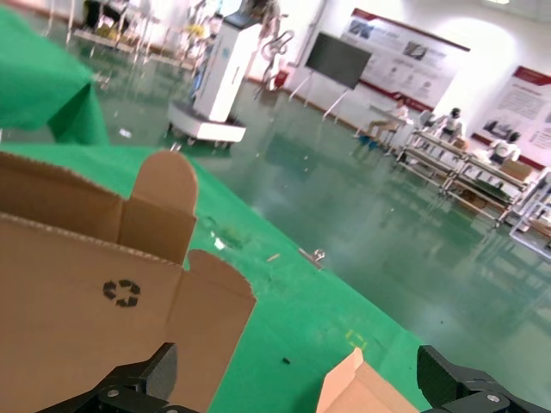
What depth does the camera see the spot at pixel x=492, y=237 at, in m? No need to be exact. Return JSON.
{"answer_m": 4.16}

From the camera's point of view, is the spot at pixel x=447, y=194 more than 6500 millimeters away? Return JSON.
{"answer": false}

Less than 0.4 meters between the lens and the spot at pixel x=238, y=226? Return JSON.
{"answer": false}

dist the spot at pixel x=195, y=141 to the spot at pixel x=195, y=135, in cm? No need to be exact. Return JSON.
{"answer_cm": 23}

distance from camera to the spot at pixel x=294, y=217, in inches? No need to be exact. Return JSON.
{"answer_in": 101}

